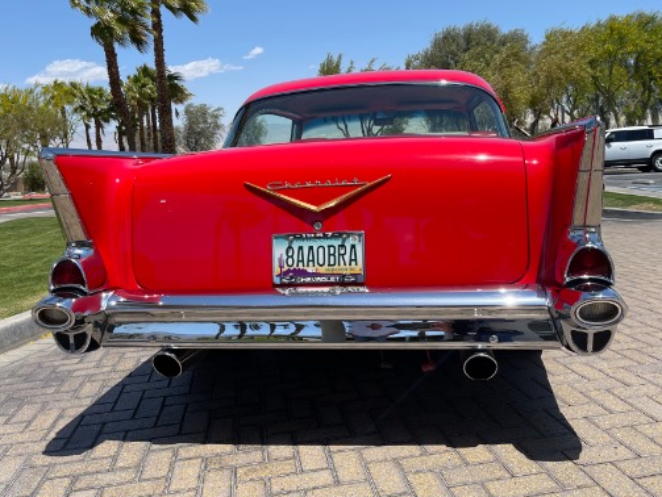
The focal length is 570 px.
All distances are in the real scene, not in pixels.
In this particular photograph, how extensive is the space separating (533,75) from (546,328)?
124 ft

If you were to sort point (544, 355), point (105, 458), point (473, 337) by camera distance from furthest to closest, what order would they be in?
point (544, 355) > point (105, 458) > point (473, 337)

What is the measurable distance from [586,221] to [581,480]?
1.03m

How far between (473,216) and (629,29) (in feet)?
152

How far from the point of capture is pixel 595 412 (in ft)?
9.38

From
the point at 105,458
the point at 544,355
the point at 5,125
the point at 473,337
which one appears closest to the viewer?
the point at 473,337

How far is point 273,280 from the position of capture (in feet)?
8.13

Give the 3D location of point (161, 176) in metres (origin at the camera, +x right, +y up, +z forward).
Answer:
(-0.77, 0.33, 2.61)

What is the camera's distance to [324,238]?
243 centimetres

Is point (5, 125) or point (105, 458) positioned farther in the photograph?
point (5, 125)

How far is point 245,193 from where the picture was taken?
247 cm

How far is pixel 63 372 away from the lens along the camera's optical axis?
3.91 meters

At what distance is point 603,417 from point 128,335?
7.52ft

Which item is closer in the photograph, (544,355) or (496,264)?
(496,264)

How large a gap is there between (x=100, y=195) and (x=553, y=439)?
236 centimetres

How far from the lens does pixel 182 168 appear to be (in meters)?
2.60

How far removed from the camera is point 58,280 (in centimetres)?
258

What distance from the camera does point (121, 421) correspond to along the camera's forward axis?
3.08m

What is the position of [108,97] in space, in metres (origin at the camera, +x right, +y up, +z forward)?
(-16.83, 11.42, 43.41)

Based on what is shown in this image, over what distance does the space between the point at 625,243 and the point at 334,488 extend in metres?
7.01

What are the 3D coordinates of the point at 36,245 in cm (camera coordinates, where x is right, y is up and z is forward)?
(-477, 5, 932)

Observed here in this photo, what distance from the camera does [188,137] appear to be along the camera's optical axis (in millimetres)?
65114

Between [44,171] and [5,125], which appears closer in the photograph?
[44,171]
